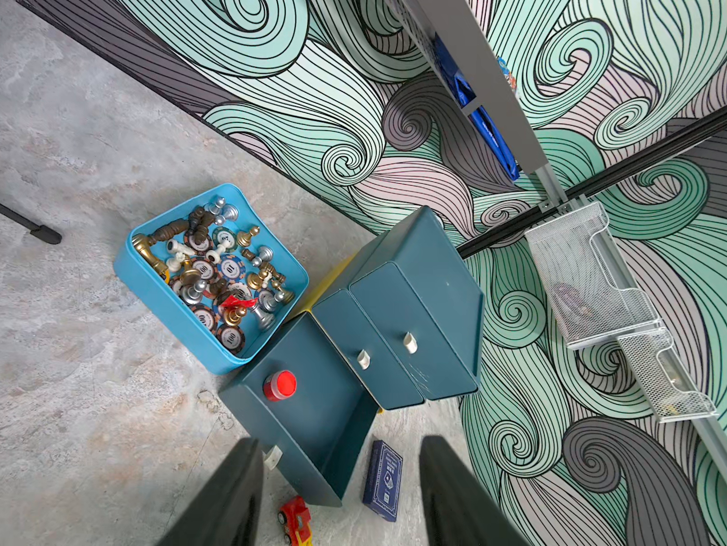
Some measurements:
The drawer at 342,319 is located 32 cm from the end effector's fingertips.
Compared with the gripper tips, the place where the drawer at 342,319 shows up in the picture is higher.
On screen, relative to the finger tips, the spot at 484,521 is lower.
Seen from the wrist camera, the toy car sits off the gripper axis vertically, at 31 cm down.
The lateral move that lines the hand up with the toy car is 6 cm to the left.
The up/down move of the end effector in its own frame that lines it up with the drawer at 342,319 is 14 cm down.
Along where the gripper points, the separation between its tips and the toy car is 14 cm.
